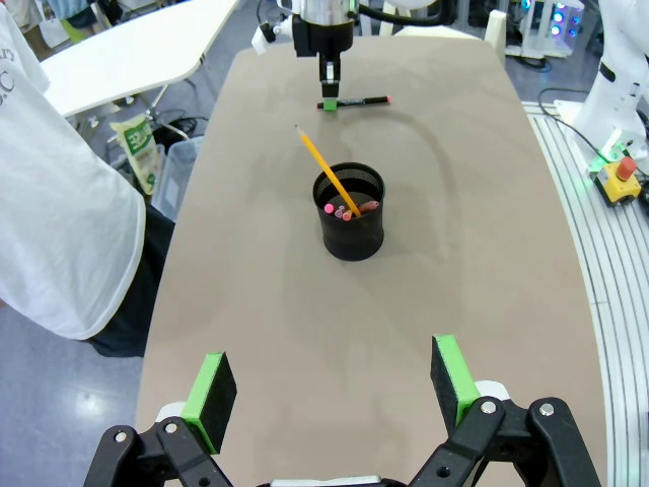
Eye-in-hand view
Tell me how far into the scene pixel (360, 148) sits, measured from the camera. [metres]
0.576 m
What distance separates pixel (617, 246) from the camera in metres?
0.571 m
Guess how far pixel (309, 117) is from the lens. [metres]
0.629 m
